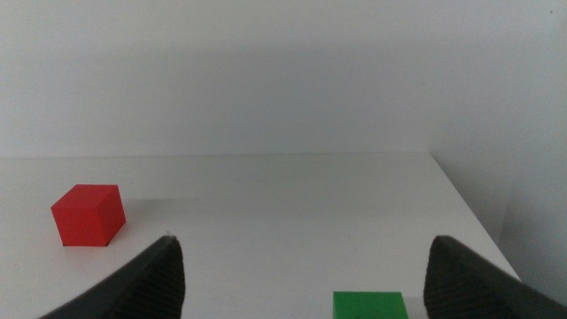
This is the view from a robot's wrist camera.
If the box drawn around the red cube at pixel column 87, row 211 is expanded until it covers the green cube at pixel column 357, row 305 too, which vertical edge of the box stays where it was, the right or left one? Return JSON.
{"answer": "left"}

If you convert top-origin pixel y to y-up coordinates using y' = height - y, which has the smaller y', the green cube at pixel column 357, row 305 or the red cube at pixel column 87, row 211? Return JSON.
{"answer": "the green cube"}

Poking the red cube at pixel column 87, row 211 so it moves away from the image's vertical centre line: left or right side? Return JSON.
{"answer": "right"}

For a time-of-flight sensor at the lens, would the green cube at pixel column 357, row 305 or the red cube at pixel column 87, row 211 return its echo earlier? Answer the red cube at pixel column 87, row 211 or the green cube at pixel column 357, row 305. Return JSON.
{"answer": "the green cube"}

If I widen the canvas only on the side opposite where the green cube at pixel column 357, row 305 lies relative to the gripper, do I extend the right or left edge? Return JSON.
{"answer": "left"}

